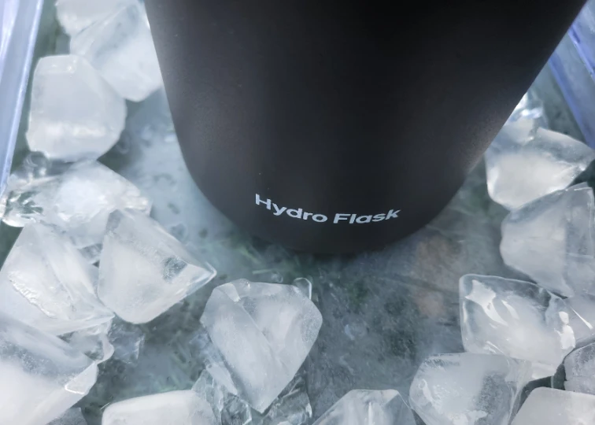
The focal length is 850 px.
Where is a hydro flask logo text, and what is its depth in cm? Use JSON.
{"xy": [323, 217], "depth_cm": 20.9}
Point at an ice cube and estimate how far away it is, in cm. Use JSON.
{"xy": [259, 337], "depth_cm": 21.4}
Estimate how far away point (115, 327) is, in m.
0.229
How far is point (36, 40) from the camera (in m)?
0.274
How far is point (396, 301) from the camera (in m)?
0.238
